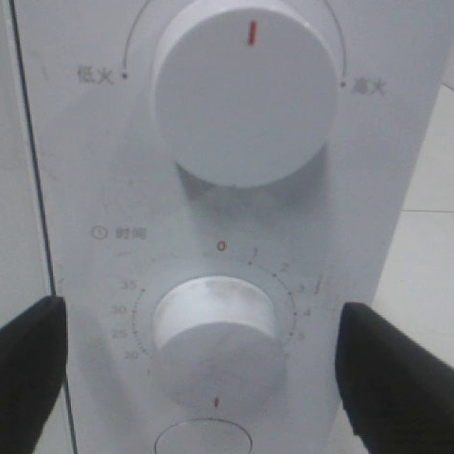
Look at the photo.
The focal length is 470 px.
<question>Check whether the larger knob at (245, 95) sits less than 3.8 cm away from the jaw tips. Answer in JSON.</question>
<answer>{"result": false}</answer>
